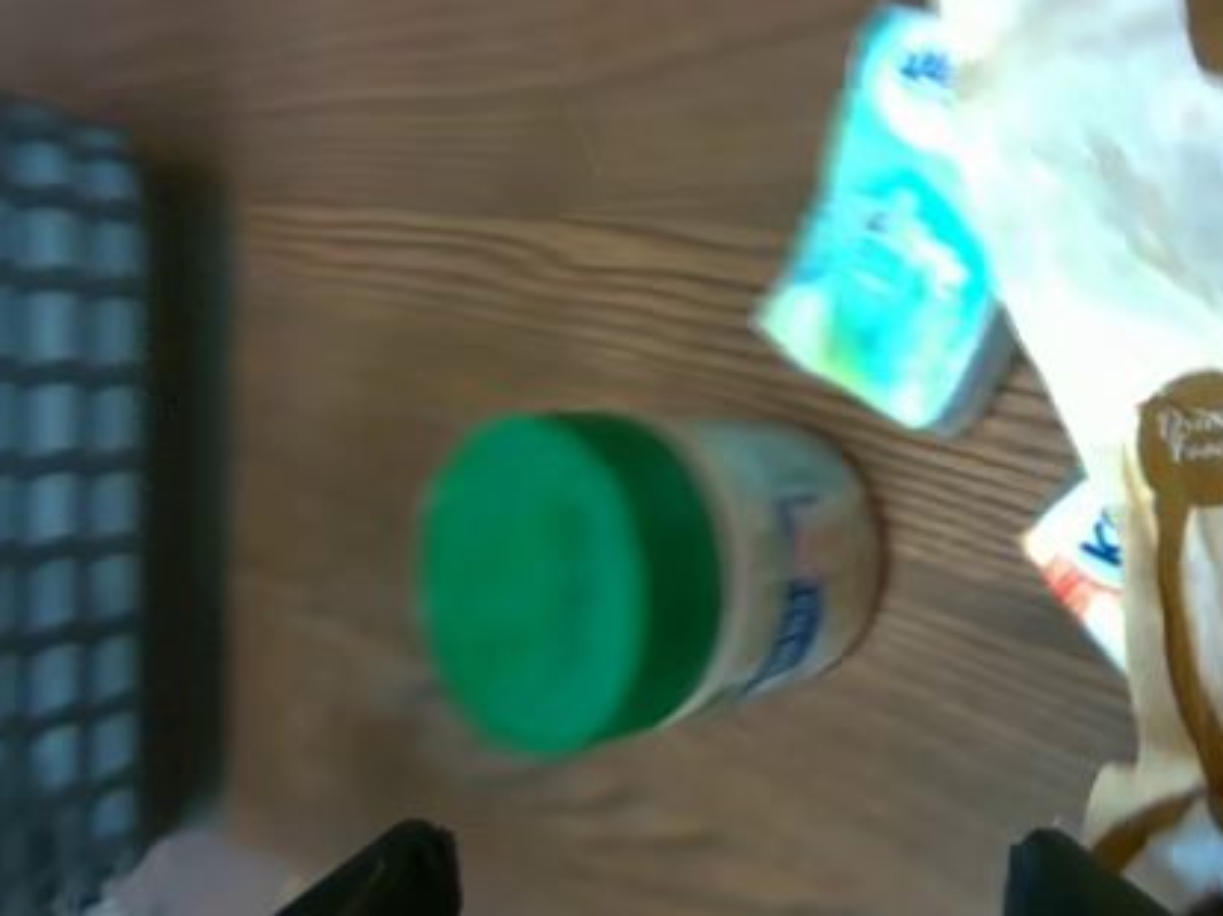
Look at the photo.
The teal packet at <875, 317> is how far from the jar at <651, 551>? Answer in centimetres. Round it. about 7 centimeters
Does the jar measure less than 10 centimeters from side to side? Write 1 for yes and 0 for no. 1
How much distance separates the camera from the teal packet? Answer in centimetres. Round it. about 20 centimeters
